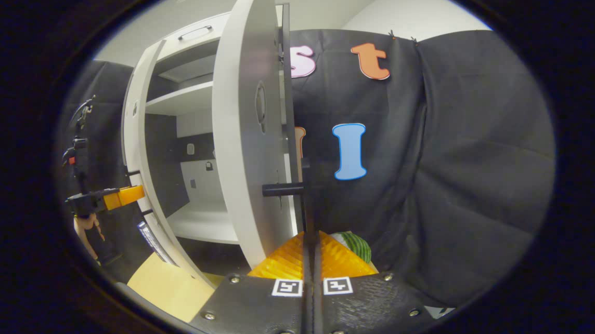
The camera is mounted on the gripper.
Prompt: What is the distance between the camera and pixel (417, 255), in centimetres? Digits only.
Response: 44.0

Prompt: Find out if pixel (178, 146) is farther than 34 cm from the camera
Answer yes or no.
Response: Yes.

Prompt: Which is farther away in this picture, pixel (277, 269) or pixel (187, 169)?
Response: pixel (187, 169)

Prompt: distance from camera to pixel (349, 216), in centimetres? Digits only.
Response: 53.7

Prompt: How far does the camera sit from pixel (418, 218), in centimetres? Digits only.
Response: 46.4

Prompt: Can you tell how far pixel (352, 153) is from the camera, in centimetres? Digits only.
Response: 48.0

Prompt: Can you measure pixel (178, 146) to pixel (417, 255), in centimetres? Digits only.
Response: 103.4

